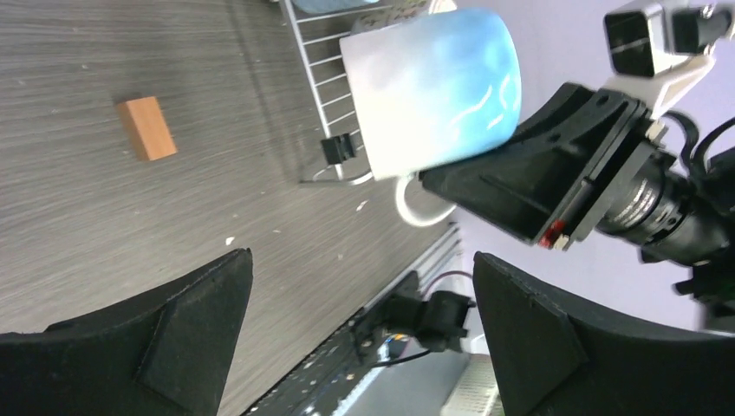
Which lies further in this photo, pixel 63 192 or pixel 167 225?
pixel 167 225

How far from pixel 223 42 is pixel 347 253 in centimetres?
32.0

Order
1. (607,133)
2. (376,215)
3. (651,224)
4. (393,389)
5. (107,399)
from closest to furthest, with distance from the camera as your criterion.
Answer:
(107,399), (607,133), (651,224), (376,215), (393,389)

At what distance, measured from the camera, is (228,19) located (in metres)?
0.39

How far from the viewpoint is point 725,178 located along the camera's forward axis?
21.8cm

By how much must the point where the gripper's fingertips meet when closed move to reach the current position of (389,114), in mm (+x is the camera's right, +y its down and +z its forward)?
(14, -67, 43)

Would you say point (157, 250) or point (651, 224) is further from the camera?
point (157, 250)

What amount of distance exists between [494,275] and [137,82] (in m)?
0.34

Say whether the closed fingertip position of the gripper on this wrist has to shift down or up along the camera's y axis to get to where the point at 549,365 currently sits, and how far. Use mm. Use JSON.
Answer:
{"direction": "down", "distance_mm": 18}

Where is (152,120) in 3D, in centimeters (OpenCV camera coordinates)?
(-18.0, -7.6, 31.1)

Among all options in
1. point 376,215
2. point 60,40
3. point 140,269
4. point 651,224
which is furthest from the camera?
point 376,215

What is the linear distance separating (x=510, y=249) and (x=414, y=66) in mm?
721

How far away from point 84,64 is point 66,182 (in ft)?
0.31

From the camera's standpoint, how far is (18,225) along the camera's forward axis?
265 mm

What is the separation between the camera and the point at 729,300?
0.813ft

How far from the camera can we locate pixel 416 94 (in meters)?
0.19

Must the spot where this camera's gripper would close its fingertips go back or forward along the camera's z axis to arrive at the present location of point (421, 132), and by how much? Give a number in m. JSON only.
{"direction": "forward", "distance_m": 0.049}

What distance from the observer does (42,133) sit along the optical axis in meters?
0.27

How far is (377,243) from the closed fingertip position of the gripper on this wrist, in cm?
47.4

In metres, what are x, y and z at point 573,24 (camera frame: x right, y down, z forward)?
(0.340, -0.307, 0.612)

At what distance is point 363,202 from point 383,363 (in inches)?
10.97

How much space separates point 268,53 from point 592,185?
36.7 cm

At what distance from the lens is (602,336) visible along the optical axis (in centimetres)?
6.7

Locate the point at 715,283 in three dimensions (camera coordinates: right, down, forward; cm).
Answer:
(23.5, 5.0, 25.0)

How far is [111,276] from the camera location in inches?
12.29

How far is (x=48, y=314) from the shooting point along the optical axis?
0.916ft
